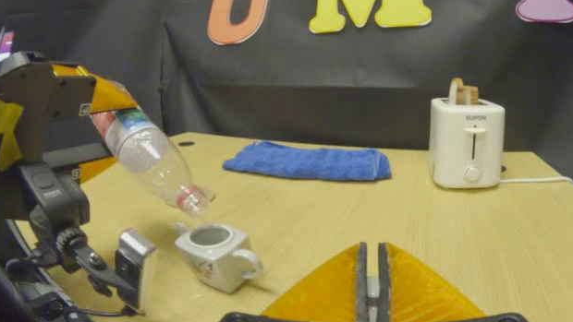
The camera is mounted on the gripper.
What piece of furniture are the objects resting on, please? Table
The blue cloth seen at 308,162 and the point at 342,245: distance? Around 301 millimetres.
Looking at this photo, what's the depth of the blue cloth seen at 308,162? Around 621 millimetres.
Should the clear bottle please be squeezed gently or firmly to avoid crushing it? Gently
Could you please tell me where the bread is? In the white toaster
